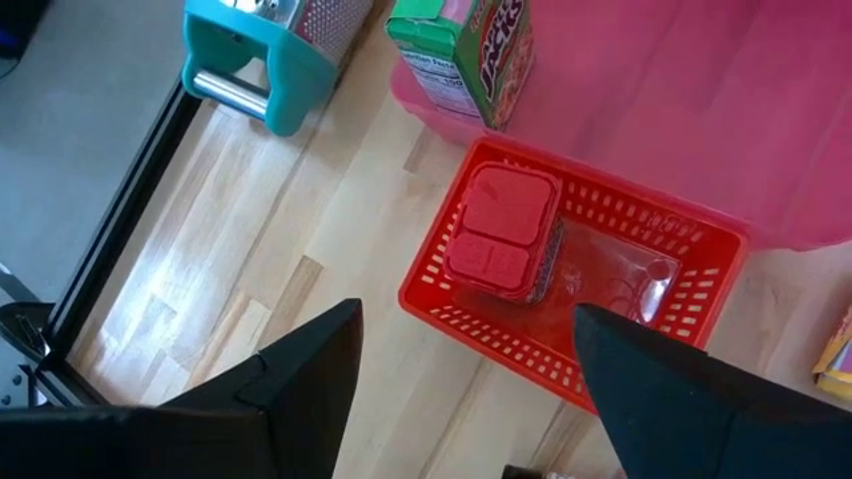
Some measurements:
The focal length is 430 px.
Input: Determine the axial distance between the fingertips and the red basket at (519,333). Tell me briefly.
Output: The red basket at (519,333): 149mm.
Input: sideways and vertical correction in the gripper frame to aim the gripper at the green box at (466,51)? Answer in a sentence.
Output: The alignment correction needed for the green box at (466,51) in the gripper's frame is 8mm right and 73mm up.
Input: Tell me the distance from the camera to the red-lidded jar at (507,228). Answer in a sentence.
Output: The camera is 214mm from the red-lidded jar at (507,228).
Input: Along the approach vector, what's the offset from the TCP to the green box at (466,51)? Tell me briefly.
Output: Around 144mm to go.
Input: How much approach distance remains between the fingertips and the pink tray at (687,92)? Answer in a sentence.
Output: That'd be 201mm.
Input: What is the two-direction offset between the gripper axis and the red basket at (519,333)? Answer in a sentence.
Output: To line the gripper up with the red basket at (519,333) in its own frame, it should move 48mm right and 96mm down.
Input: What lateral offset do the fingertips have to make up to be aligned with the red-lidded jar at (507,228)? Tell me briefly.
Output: About 28mm right, I think.
